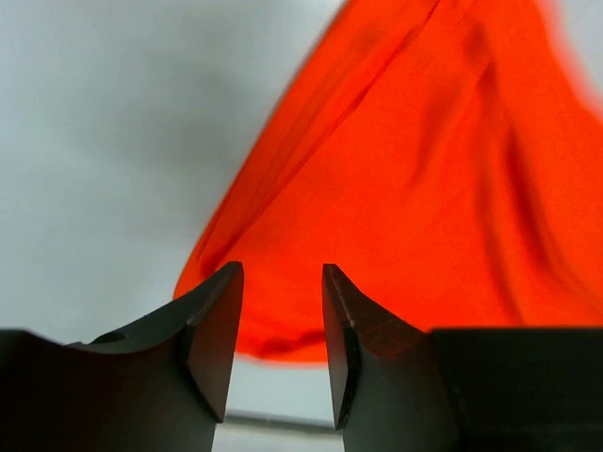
[request] Depth of the surface at (560, 357) from the viewer? [m] Format: JSON
[reply] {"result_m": 0.032}
[request] Please compare the surface at (49, 160) and the surface at (468, 252) and say which is nearer to the camera. Format: JSON
[reply] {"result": "surface at (49, 160)"}
[request] What distance is the surface at (354, 95) from the camera at? [m] Format: JSON
[reply] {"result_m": 0.186}
[request] Roughly how far is the surface at (49, 160) from the surface at (354, 95) in the actual scene? [m] Format: JSON
[reply] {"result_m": 0.166}
[request] What's the range from the camera to the surface at (191, 100)? [m] Format: JSON
[reply] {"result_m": 0.185}
[request] How far away from the viewer does the surface at (269, 76) sit? [m] Format: JSON
[reply] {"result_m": 0.181}
[request] Estimate how far from the lens the surface at (78, 30) is. [m] Format: JSON
[reply] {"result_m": 0.161}
